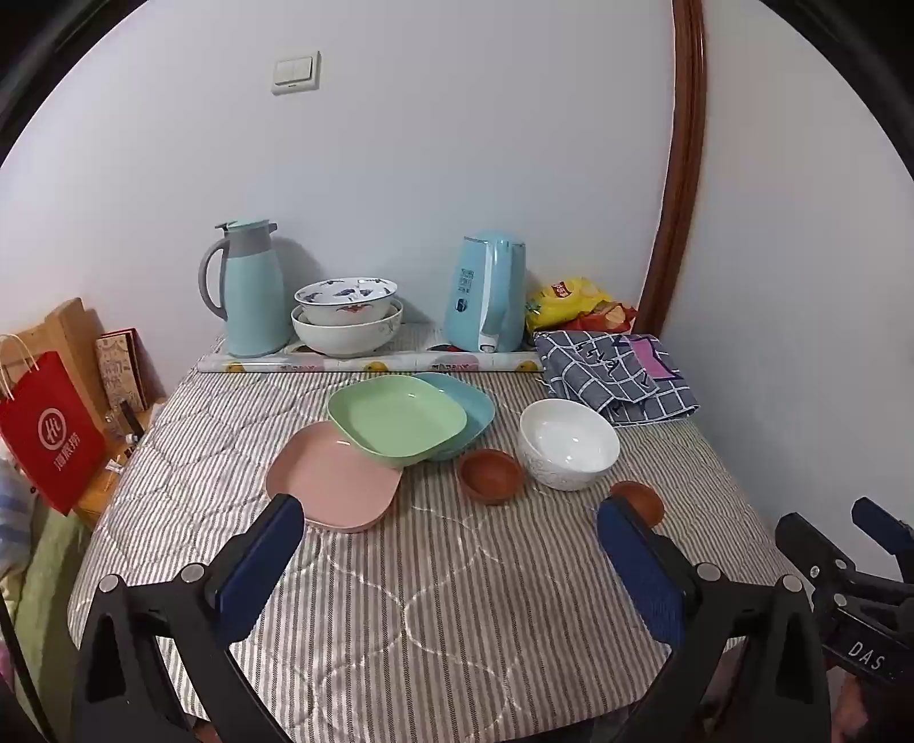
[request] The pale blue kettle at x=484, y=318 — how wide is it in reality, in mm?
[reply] 127 mm
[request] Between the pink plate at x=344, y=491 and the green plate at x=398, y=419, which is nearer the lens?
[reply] The pink plate
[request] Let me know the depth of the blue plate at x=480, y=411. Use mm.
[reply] 468 mm
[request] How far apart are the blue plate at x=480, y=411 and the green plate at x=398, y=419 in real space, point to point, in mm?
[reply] 113 mm
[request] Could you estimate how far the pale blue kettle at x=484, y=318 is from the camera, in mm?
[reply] 556 mm
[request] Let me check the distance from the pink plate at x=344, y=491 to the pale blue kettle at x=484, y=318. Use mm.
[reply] 346 mm
